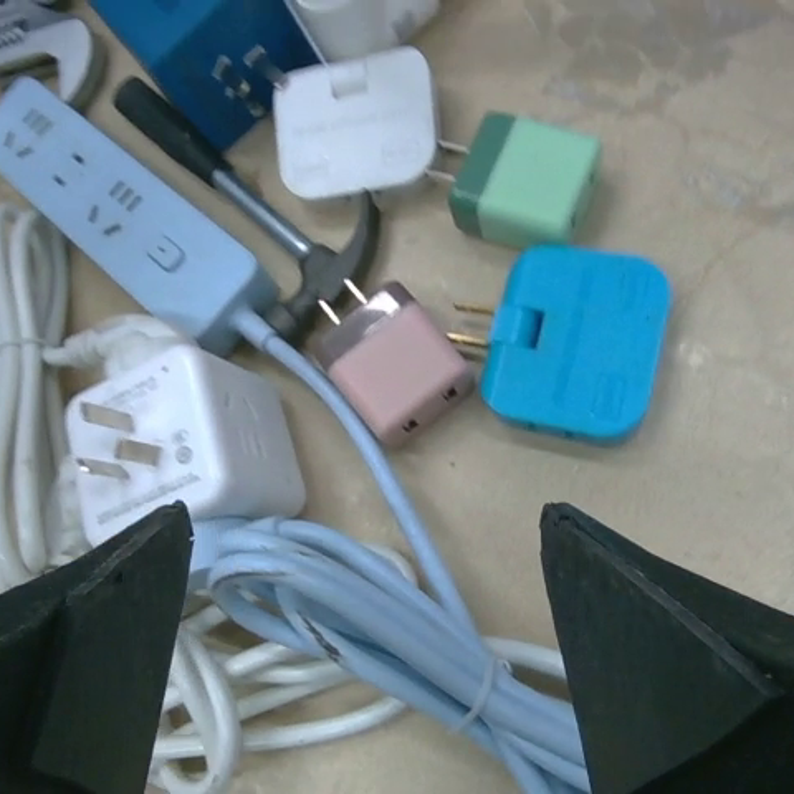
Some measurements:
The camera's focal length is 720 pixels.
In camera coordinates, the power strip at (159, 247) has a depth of 284 millimeters.
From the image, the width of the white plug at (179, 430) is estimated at 73 millimeters.
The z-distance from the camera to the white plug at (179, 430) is 223 millimeters.
